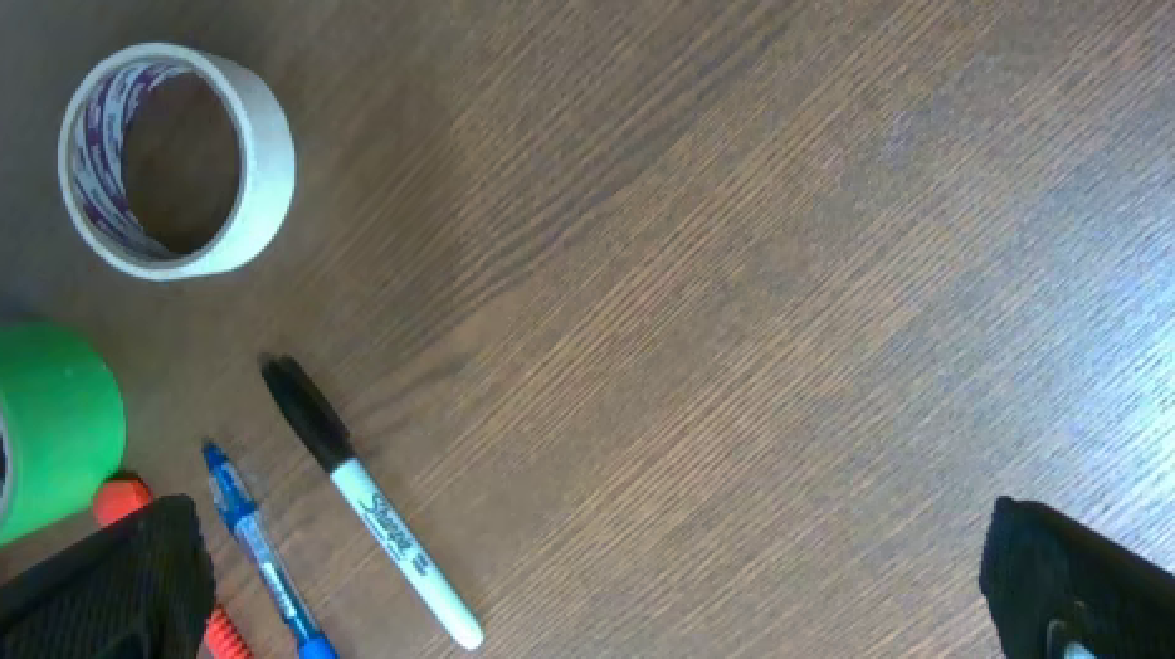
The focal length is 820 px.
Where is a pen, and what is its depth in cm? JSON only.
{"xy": [313, 418], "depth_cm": 32.1}
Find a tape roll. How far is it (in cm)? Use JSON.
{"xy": [111, 94], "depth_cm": 32.5}
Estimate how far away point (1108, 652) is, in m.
0.074
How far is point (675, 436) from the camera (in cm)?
29.6
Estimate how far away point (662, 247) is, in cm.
29.3
